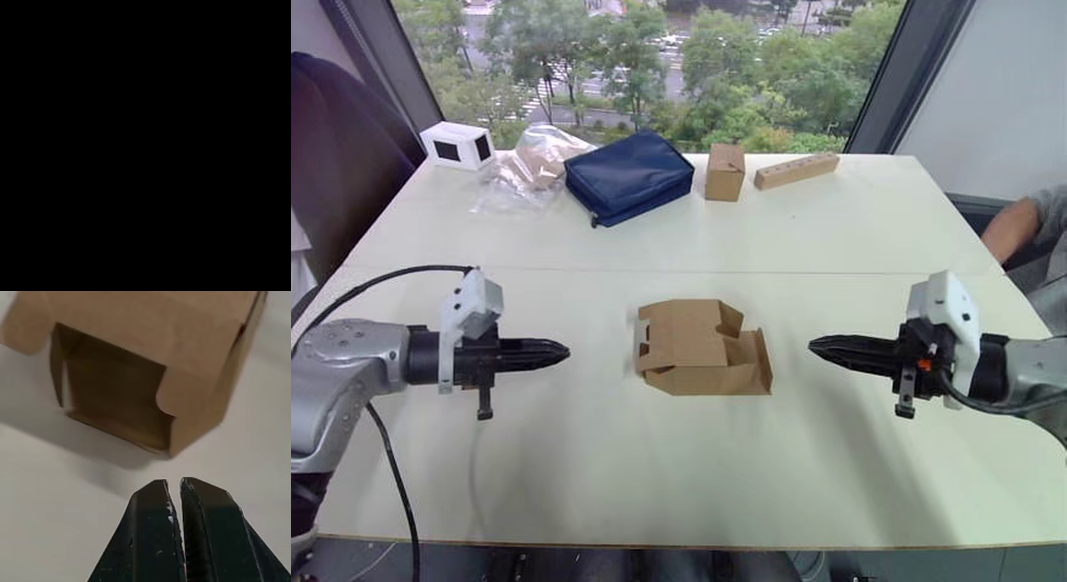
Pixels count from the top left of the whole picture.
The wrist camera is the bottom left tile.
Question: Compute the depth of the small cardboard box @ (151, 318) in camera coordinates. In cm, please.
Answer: Approximately 18.0 centimetres.

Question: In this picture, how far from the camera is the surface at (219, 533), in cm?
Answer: It's 7.0 centimetres away.

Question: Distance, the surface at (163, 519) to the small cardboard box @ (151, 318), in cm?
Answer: Straight line: 12.5 centimetres.

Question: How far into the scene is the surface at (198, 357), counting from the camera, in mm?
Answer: Somewhere near 174 millimetres.

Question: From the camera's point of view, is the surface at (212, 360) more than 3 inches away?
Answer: Yes.

